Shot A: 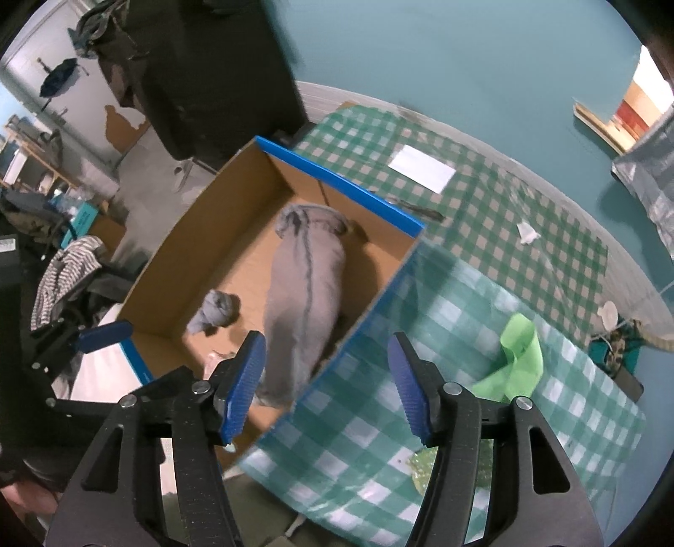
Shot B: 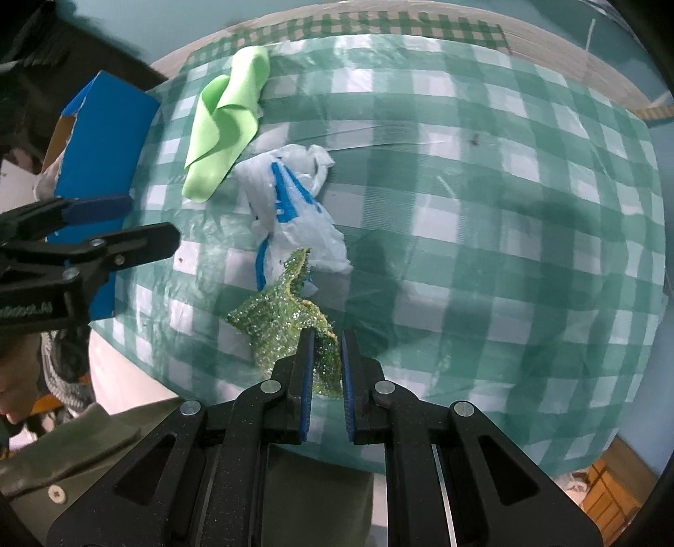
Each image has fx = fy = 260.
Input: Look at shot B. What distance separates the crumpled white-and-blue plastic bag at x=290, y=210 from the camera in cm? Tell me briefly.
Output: It's about 15.5 centimetres away.
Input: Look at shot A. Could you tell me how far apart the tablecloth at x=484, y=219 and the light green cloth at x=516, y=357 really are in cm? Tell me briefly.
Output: They're about 53.8 centimetres apart.
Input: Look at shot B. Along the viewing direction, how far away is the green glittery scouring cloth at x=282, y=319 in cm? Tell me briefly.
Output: Around 13.8 centimetres.
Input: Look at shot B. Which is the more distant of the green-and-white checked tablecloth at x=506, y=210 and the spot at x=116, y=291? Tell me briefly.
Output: Probably the spot at x=116, y=291.
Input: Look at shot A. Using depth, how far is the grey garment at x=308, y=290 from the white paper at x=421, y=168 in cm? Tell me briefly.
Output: The distance is about 69.6 centimetres.
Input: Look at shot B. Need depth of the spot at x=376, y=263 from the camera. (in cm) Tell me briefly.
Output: It's about 17.5 centimetres away.
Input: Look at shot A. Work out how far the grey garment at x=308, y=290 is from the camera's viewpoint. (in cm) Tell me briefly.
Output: About 21.6 centimetres from the camera.
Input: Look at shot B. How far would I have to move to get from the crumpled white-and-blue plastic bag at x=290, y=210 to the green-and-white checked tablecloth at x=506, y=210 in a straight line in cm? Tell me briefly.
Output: My estimate is 14.8 centimetres.
